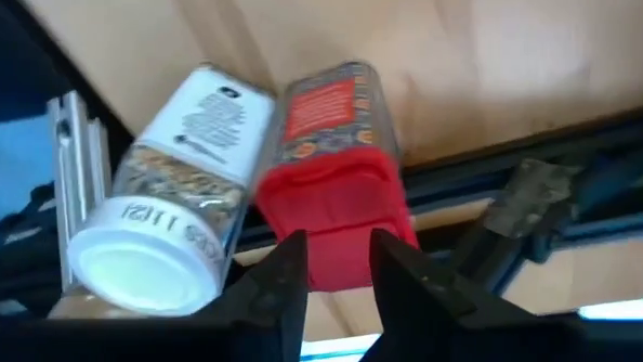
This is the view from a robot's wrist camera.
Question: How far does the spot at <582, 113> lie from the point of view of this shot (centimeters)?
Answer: 17.4

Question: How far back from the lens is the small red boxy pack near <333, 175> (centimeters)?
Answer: 11.5

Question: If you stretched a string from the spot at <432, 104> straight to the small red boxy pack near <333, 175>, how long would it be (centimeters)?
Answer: 8.8

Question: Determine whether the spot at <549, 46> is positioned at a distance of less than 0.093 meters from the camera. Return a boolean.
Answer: false

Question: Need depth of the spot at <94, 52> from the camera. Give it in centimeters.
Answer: 17.1

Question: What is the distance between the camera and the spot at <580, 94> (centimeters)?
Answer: 16.8

